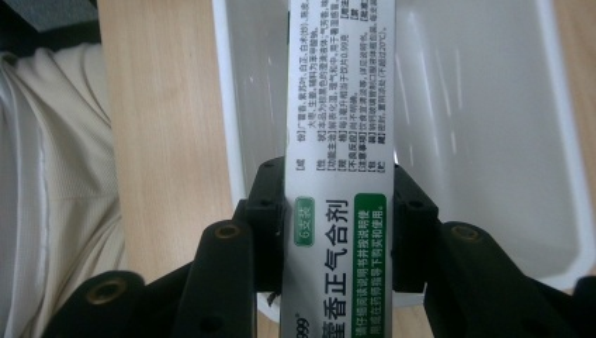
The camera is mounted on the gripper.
Which would the camera see as farther away: the surface at column 378, row 242 or the surface at column 31, row 323?
Answer:
The surface at column 31, row 323 lies farther out.
What is the distance between the camera and the surface at column 210, row 147? A rough figure will do.
Answer:
It's 11 inches away.
Where along the depth axis is the surface at column 460, row 97, counting from the camera? A rough figure will do.
Answer:
11 inches, roughly.
Find the depth of the surface at column 108, row 151. A rough figure will do.
Answer:
I'd say 13 inches.
distance camera the surface at column 153, row 47
A rough figure will do.
Answer:
Somewhere near 12 inches.
